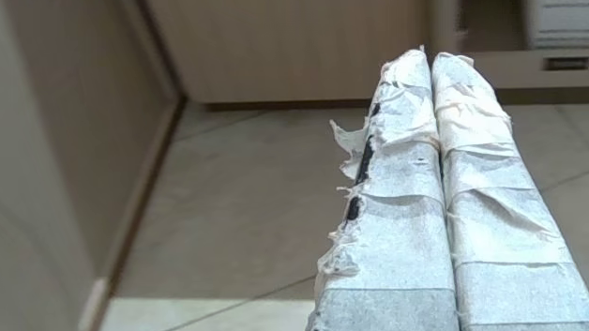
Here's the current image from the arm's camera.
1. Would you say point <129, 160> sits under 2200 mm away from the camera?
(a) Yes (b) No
(a)
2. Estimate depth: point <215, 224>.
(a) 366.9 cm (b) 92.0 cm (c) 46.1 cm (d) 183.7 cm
(b)
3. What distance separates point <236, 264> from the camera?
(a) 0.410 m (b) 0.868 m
(b)
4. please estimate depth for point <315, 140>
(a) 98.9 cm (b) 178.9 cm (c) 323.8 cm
(a)
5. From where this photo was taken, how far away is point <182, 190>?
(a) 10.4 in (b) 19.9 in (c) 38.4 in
(c)
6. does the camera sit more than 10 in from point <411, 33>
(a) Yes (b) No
(a)
